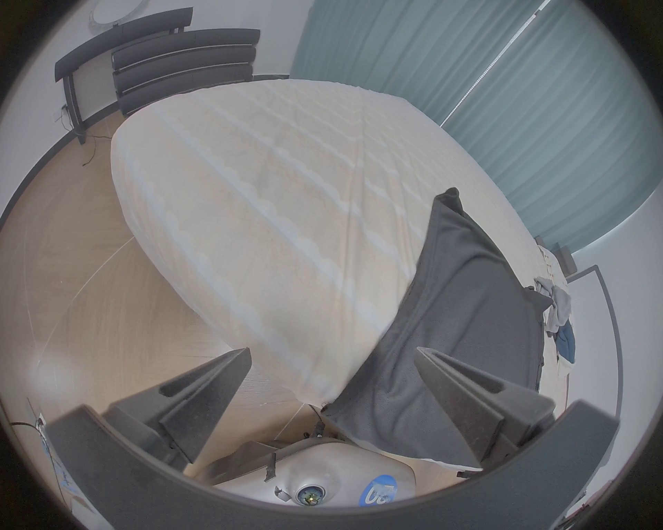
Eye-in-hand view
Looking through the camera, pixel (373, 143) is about 30.0 centimeters away.
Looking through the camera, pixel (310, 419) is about 42.2 centimeters away.
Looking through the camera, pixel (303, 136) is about 22.8 centimeters away.
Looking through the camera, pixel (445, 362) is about 6.8 centimeters away.
